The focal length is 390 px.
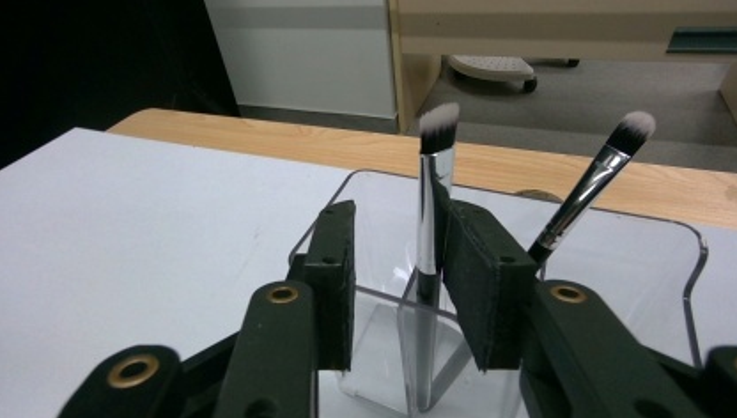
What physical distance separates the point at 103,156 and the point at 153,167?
0.263 ft

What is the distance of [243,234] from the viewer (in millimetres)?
299

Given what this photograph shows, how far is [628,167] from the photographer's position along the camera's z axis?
333mm

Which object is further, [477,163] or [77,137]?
[77,137]

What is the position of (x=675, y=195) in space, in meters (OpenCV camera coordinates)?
(0.242, -0.010, 0.302)

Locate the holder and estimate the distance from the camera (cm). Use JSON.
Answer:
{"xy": [613, 254], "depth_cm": 14.8}

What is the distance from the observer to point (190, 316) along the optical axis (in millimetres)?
247

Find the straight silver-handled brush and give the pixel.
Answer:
[427, 209]

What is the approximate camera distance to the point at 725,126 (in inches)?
51.62

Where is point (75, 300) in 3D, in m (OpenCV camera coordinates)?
(-0.207, 0.065, 0.269)

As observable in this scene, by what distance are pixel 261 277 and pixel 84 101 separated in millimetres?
1340

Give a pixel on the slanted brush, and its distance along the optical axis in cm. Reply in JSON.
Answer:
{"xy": [587, 186], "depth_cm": 13.1}

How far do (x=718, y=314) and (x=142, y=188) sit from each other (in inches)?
17.39

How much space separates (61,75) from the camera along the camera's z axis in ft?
3.79

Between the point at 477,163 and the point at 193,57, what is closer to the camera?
the point at 477,163

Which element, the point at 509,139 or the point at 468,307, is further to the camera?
the point at 509,139

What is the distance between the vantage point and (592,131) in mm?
1383

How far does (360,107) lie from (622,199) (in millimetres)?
1308

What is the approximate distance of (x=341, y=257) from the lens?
3.18 inches

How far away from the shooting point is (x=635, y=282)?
147 millimetres
